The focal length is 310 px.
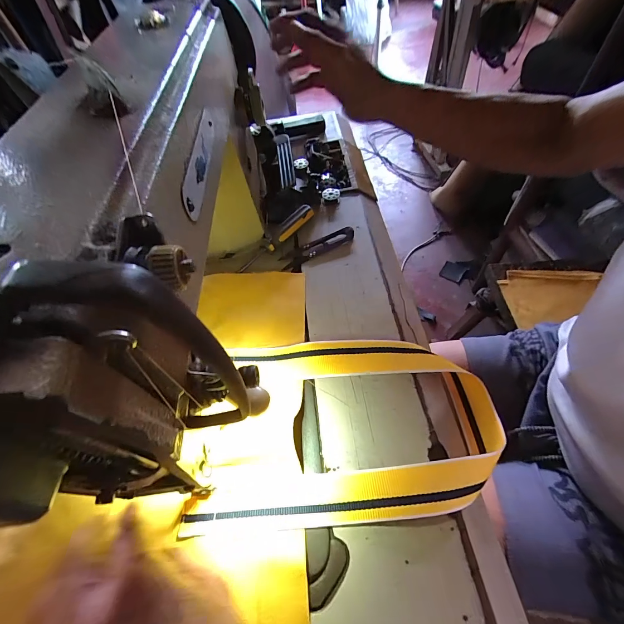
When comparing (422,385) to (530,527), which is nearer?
(422,385)

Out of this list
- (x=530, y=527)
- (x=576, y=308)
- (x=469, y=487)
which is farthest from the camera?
(x=576, y=308)

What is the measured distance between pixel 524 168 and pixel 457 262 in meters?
1.030

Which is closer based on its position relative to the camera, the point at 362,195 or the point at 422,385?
the point at 422,385

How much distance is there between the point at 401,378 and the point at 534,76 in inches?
42.94

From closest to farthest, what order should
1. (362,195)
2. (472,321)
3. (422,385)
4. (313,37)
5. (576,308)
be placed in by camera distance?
(422,385), (313,37), (362,195), (576,308), (472,321)

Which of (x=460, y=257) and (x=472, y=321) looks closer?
(x=472, y=321)

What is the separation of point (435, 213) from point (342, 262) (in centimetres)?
146.0

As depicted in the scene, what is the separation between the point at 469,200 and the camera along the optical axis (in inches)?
58.34

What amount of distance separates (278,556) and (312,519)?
3.2 centimetres

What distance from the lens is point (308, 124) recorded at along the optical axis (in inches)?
21.67

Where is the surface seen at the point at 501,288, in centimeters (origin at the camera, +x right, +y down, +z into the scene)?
(42.3, -5.2, 69.9)

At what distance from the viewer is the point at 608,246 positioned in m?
0.678

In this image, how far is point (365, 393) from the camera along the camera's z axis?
0.282 meters

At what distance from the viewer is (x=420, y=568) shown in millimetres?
212

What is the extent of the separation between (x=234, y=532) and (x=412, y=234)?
1.594 metres

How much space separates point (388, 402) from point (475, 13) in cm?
171.4

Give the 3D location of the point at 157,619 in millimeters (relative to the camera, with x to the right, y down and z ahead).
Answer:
(-70, 138, 141)

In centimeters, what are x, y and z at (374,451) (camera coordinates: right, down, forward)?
(5.1, 11.5, 25.7)

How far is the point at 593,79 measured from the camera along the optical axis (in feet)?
2.214

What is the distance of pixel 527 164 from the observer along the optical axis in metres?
0.394

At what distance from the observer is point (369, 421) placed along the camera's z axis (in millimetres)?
271

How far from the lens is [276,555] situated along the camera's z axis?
217 millimetres
